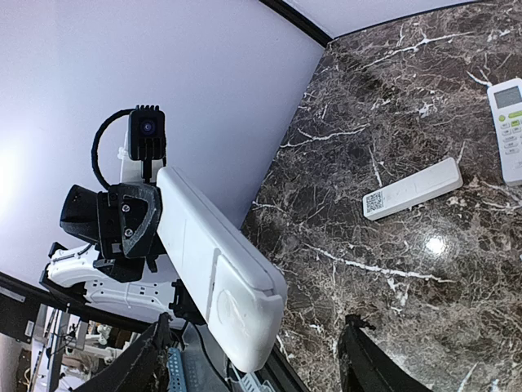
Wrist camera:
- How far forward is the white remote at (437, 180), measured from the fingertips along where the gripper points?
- 21.1 centimetres
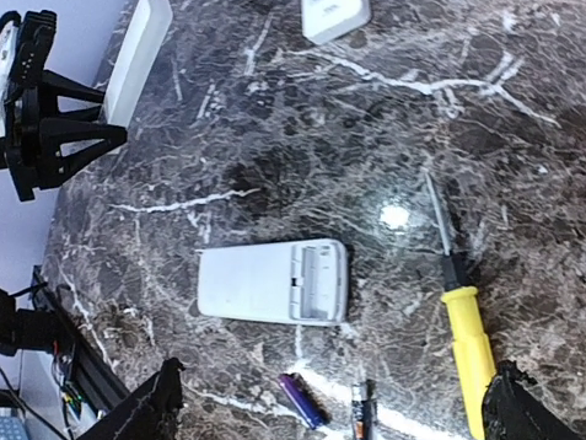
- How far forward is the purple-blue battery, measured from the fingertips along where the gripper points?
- 9.1 centimetres
